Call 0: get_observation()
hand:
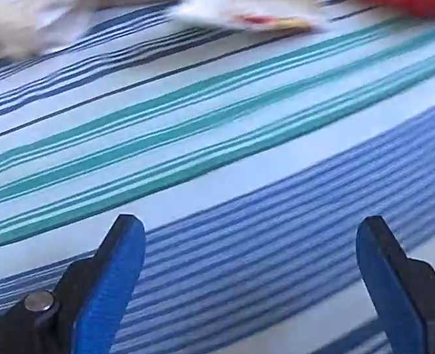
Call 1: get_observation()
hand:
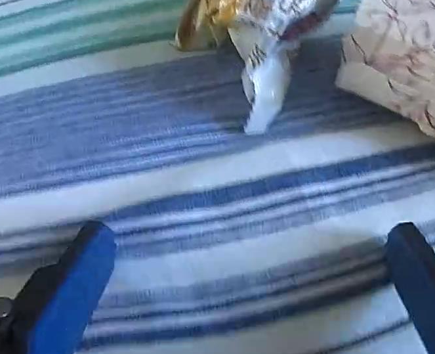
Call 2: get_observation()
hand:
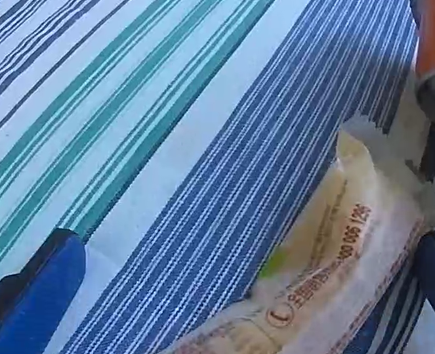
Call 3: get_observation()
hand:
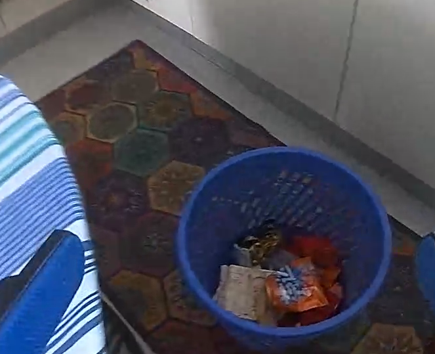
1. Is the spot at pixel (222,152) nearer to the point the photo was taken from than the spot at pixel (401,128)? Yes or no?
no
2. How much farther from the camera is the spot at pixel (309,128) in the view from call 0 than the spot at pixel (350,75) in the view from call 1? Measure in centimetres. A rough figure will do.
5 centimeters
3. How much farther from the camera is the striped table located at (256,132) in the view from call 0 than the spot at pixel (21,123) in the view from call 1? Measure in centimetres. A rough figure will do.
3 centimeters
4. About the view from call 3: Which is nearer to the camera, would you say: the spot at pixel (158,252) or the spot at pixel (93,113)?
the spot at pixel (158,252)
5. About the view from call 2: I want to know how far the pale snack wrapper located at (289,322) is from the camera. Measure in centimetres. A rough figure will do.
9 centimeters
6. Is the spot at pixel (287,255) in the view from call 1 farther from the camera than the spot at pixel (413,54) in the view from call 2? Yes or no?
no
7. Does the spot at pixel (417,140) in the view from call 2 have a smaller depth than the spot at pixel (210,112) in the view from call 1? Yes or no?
yes
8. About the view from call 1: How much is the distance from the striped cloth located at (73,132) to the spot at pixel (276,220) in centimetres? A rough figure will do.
8 centimeters
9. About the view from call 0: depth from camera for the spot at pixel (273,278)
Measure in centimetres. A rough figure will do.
15 centimeters
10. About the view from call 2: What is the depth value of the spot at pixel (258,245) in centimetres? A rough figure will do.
12 centimeters
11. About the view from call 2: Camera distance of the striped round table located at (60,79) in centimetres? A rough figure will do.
15 centimeters
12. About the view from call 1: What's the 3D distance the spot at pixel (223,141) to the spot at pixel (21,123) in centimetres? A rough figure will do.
9 centimeters
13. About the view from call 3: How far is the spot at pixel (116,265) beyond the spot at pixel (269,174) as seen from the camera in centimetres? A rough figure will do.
16 centimeters
